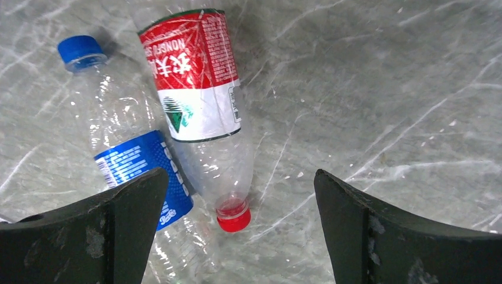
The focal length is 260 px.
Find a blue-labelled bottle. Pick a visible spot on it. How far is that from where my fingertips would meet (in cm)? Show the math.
Where the fingertips would meet: at (239, 173), depth ≈ 14.9 cm
Blue-labelled bottle: at (113, 106), depth ≈ 23.9 cm
Ahead = object depth - fingertip depth = 23.9 - 14.9 = 9.0 cm
Right of the fingertips ≈ -12.2 cm
Down from the fingertips ≈ -5.2 cm
Total distance = √(ahead² + right² + down²) = √(9.0² + (-12.2)² + (-5.2)²) = 16.0 cm
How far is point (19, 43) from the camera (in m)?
0.231
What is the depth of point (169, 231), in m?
0.226
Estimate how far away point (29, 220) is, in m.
0.076
